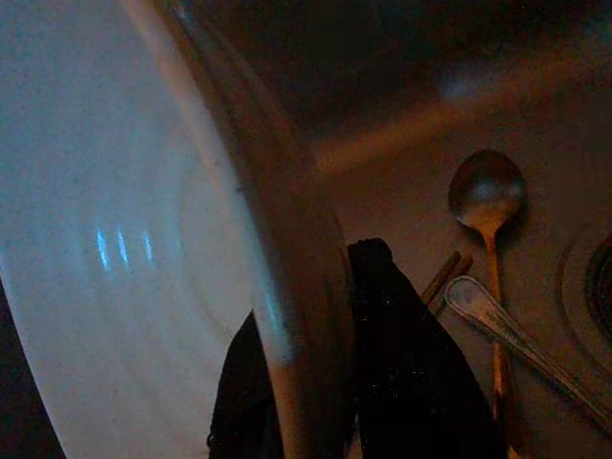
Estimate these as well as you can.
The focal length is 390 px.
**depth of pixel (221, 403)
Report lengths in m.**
0.063 m.

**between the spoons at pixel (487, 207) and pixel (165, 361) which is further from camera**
The spoons at pixel (487, 207).

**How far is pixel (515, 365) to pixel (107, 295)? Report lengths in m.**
0.221 m.

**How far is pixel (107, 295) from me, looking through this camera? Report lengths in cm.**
16.4 cm.

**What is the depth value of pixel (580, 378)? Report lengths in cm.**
20.5 cm.

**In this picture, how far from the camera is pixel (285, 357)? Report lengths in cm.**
5.0 cm.

